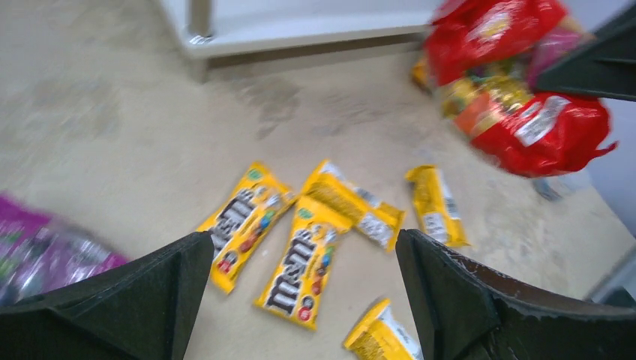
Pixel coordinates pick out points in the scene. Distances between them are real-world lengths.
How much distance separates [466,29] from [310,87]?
0.279m

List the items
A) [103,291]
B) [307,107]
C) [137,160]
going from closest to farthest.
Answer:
[103,291] < [137,160] < [307,107]

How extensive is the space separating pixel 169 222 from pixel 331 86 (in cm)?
29.5

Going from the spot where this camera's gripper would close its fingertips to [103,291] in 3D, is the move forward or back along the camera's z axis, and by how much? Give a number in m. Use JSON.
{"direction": "back", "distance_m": 0.070}

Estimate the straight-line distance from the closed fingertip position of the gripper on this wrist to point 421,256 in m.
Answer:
0.053

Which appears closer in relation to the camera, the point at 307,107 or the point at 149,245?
the point at 149,245

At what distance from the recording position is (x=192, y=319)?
127mm

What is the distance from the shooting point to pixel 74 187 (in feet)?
0.964

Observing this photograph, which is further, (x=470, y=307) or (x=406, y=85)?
(x=406, y=85)

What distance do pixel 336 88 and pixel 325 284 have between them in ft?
0.937

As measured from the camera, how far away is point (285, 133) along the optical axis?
408 mm

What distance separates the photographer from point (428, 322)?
0.112 metres

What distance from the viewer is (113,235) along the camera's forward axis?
11.30 inches

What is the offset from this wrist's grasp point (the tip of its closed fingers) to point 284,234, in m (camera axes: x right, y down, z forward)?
(-0.033, 0.030, 0.197)

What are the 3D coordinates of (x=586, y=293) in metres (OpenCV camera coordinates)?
(0.384, 0.161, 0.463)

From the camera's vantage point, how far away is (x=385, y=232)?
36.2 centimetres

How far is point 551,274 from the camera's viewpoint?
0.457 meters

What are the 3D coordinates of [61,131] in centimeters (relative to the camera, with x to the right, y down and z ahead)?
(-25.7, -5.1, 31.3)

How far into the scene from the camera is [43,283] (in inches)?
8.18

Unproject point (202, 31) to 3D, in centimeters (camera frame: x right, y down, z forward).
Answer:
(-12.8, -16.2, 34.1)

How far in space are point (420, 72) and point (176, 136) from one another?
1.282ft

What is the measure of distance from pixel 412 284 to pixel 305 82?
386 mm

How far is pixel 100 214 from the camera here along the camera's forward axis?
29.2 centimetres

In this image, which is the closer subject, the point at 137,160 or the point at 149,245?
the point at 149,245

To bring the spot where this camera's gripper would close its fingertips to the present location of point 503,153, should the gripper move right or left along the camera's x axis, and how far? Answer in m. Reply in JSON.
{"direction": "right", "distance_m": 0.134}

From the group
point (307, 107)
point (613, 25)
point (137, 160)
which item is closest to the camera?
point (613, 25)

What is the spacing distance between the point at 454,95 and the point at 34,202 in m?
0.356
